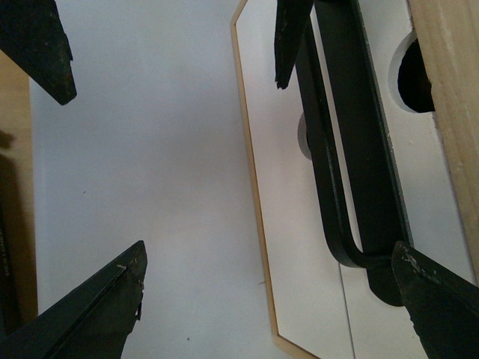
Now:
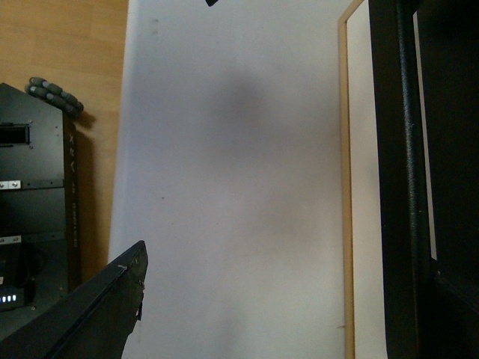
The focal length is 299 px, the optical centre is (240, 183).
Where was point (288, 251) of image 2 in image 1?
[208, 225]
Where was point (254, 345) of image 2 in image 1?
[186, 311]
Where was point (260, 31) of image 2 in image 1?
[160, 36]
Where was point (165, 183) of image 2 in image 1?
[85, 179]
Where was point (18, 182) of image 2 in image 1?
out of view
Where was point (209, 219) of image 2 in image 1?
[132, 206]
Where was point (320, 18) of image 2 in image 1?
[214, 22]
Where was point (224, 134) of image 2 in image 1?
[137, 129]
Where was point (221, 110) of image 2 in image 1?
[131, 108]
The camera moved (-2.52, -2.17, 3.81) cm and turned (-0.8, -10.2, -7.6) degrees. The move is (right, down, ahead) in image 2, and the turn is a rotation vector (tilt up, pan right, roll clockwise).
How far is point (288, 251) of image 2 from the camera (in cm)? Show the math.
Same point in image 1: (208, 225)
Lens distortion: small
With the camera's turn undone = (208, 225) rotated by (0.8, 10.2, 7.6) degrees = (256, 220)
Disparity in x = 256 - 288 = -32 px
Pixels from centre = 256 - 240 = 16 px
Depth = (focal length * move right - pixels from centre * move ahead) / disparity = (299 * (-2.52) - 16 * 3.81) / (-32) = (-753.48 - 60.96) / (-32) = -814.44 / (-32) = 25.5 cm
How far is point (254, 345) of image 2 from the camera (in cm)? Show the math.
Same point in image 1: (186, 311)
Lens distortion: small
With the camera's turn undone = (186, 311) rotated by (0.8, 10.2, 7.6) degrees = (224, 299)
Disparity in y = 299 - 345 = -46 px
Pixels from centre = 299 - 183 = 116 px
Depth = (focal length * move down - pixels from centre * move ahead) / disparity = (299 * (-2.17) - 116 * 3.81) / (-46) = (-648.83 - 441.96) / (-46) = -1090.79 / (-46) = 23.7 cm
